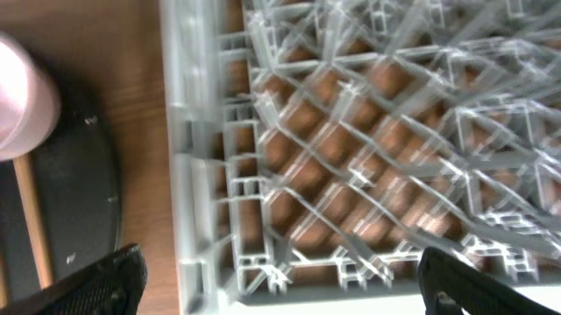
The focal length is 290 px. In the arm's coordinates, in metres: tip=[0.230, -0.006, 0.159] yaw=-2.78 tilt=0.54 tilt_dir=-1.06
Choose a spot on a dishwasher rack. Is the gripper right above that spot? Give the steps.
Dishwasher rack: pixel (474, 53)
Going straight down, the gripper lands at: (294, 213)
Gap right in the image ≈ 0.156 m
Gap up in the image ≈ 0.139 m
Image right, in the arm's axes = (cos(yaw), sin(yaw)) = (cos(-2.78), sin(-2.78)) = (-0.935, -0.354)
Image up, in the arm's axes = (-sin(yaw), cos(yaw)) = (0.354, -0.935)
Move = gap right × image right + gap up × image up = 0.156 × (-0.935, -0.354) + 0.139 × (0.354, -0.935) = (-0.097, -0.185) m
Goal = tip + move = (0.230, -0.006) + (-0.097, -0.185) = (0.133, -0.191) m
Distance to move = √((-0.097)² + (-0.185)²) = 0.209 m
Lined up (within 0.02 m)? 0.209 ≥ 0.02, so no
